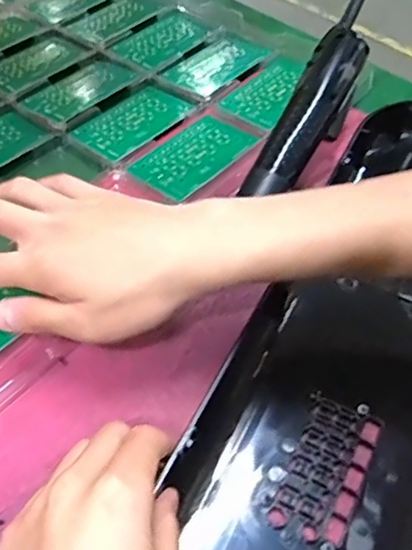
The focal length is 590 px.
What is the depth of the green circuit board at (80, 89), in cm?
56.1
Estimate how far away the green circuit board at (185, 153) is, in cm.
49.4
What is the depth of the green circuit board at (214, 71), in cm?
58.0
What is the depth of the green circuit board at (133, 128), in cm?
52.6
